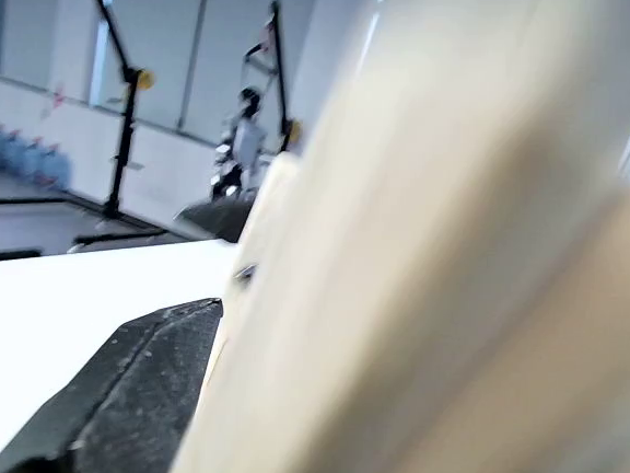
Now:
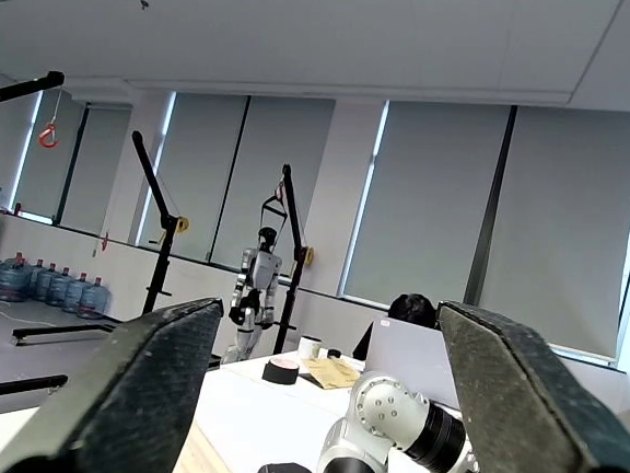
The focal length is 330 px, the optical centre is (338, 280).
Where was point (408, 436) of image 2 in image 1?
moved
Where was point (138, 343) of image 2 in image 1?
on the gripper
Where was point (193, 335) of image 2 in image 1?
on the gripper
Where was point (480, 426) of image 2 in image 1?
on the gripper
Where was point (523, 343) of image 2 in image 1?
on the gripper
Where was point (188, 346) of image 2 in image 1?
on the gripper
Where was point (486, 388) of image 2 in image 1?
on the gripper
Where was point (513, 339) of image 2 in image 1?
on the gripper
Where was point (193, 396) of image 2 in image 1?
on the gripper
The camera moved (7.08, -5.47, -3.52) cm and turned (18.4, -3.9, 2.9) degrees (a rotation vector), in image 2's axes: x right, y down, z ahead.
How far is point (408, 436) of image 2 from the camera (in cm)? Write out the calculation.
In image 1: it moved, so can't triangulate
Depth ≈ 33.3 cm
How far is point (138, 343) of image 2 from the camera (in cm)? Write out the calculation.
In image 1: it moves with the camera, so can't triangulate
Depth ≈ 6.4 cm
